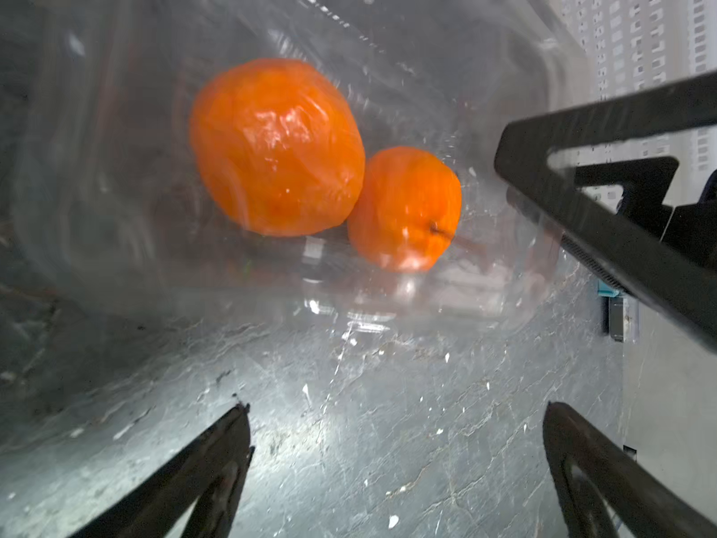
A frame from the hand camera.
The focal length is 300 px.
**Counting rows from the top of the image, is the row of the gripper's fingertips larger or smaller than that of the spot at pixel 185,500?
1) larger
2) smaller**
2)

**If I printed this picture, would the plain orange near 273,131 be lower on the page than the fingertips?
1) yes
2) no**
2)

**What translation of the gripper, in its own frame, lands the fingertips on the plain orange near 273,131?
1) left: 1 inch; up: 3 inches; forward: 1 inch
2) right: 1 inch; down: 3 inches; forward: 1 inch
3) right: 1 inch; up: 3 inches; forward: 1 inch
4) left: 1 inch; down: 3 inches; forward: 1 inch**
1)

